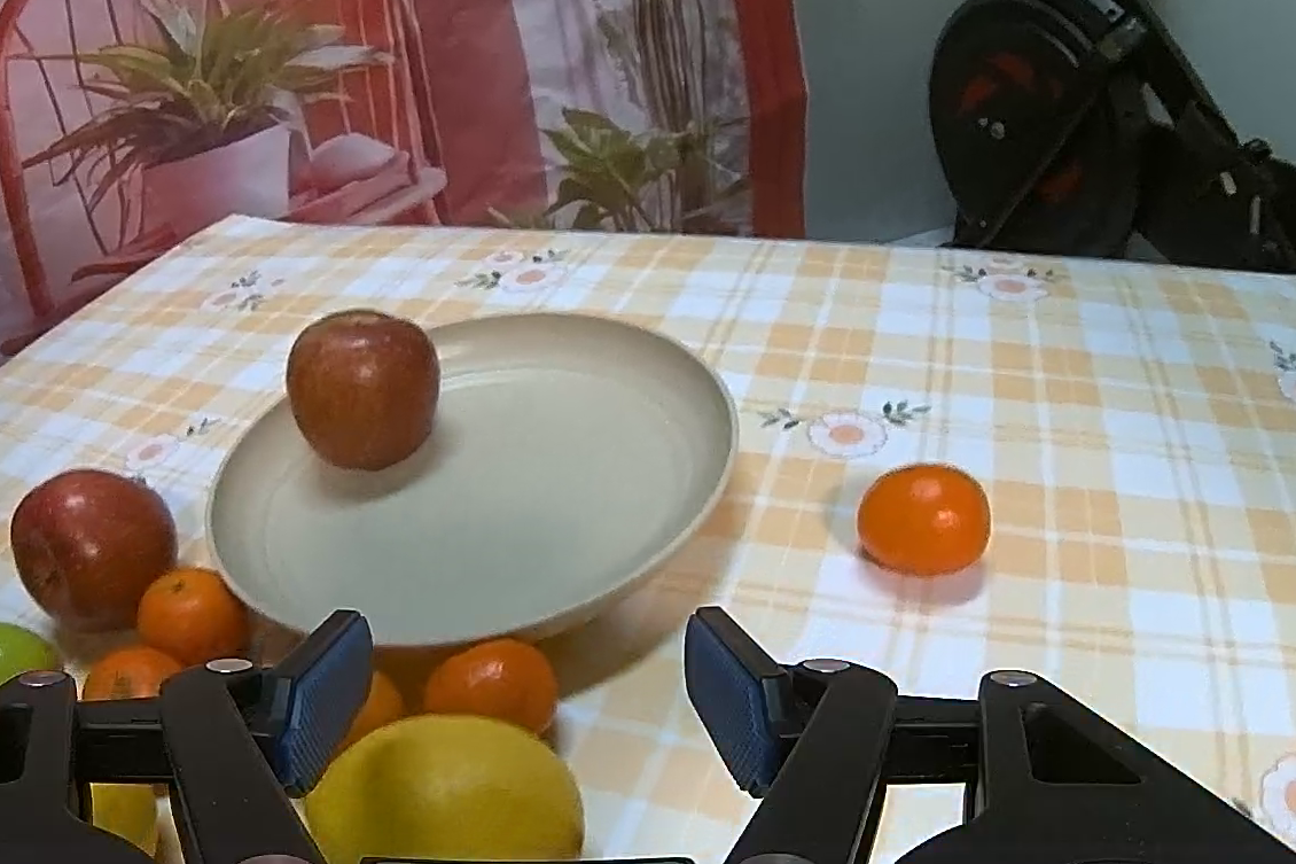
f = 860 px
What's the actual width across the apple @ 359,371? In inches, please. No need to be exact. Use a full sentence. Side to side, the width of the apple @ 359,371 is about 2 in.
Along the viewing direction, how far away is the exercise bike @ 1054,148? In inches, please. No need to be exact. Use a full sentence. Relative to the camera, the exercise bike @ 1054,148 sits at a depth of 42 in.
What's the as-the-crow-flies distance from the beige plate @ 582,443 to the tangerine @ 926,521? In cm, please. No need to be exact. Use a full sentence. distance from the beige plate @ 582,443 to the tangerine @ 926,521 is roughly 14 cm
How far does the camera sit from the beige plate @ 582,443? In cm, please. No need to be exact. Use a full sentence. Measured from the camera, the beige plate @ 582,443 is 34 cm away.
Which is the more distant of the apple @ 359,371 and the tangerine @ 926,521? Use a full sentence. Of the apple @ 359,371 and the tangerine @ 926,521, the more distant from the viewpoint is the apple.
